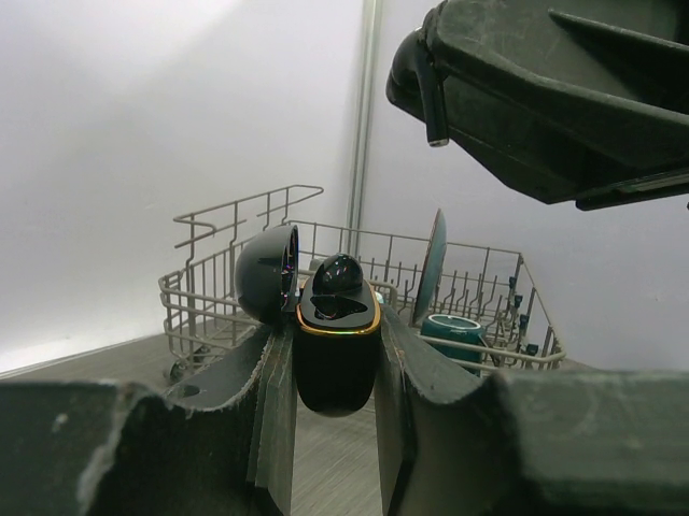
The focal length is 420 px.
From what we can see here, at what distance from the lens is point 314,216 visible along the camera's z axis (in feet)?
3.27

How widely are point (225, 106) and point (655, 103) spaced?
75.0 cm

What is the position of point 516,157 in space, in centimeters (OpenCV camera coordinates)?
(5.5, -3.3, 13.5)

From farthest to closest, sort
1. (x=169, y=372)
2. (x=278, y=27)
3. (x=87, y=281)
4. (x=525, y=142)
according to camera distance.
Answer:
(x=278, y=27) → (x=87, y=281) → (x=169, y=372) → (x=525, y=142)

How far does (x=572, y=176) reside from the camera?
140mm

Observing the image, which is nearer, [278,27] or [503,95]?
[503,95]

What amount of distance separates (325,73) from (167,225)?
47.2 centimetres

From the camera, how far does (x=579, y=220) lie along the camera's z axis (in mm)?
757

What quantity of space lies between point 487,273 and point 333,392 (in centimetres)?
81.7

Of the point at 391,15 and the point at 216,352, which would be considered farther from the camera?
the point at 391,15

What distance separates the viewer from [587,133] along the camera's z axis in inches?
4.33

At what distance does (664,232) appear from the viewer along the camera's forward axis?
68.1 cm

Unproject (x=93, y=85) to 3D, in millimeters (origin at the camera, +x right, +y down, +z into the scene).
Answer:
(-361, -251, 599)

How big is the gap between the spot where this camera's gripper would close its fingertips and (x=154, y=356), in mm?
598

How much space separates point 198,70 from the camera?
2.317ft

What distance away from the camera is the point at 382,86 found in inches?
38.74

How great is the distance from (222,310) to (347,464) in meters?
0.44

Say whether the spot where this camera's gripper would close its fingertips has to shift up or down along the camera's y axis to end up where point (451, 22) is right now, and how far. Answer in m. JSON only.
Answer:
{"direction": "up", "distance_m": 0.074}

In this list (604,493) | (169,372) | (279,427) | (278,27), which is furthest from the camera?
(278,27)

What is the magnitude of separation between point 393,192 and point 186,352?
58.9 centimetres

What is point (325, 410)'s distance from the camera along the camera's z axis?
127 millimetres

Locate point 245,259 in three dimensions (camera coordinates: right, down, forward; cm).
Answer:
(-2.8, 0.0, 11.7)

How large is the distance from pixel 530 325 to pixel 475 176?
12.58 inches

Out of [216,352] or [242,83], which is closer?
[216,352]

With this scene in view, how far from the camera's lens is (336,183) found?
40.24 inches

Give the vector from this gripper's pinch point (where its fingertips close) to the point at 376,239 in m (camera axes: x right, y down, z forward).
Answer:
(0.080, -0.072, 0.912)

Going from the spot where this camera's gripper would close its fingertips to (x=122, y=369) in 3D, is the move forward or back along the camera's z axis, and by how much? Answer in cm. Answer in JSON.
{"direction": "forward", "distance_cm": 46.1}
